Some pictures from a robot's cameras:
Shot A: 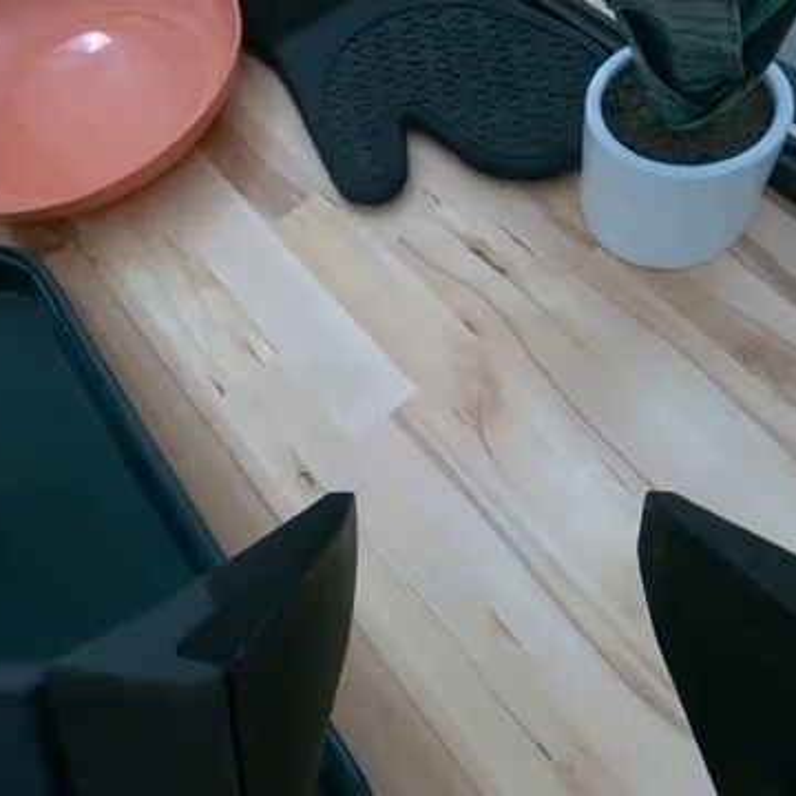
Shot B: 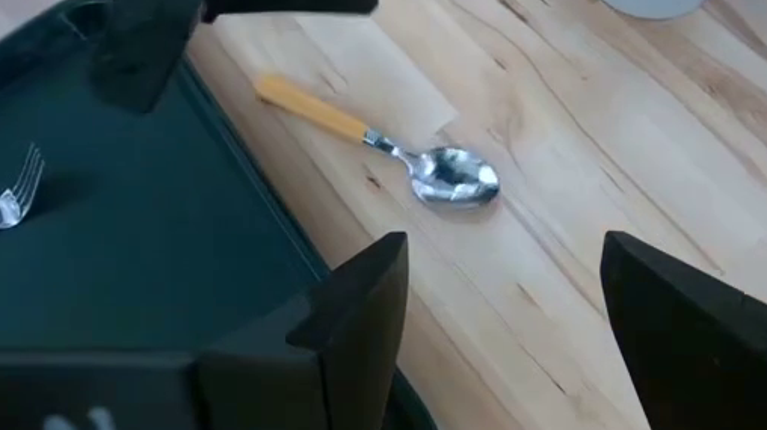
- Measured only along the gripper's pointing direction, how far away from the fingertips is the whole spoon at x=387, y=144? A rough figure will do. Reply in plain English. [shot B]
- 0.22 m in the pointing direction.
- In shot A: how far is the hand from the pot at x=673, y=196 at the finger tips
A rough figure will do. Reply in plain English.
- Around 0.28 m, I'd say.
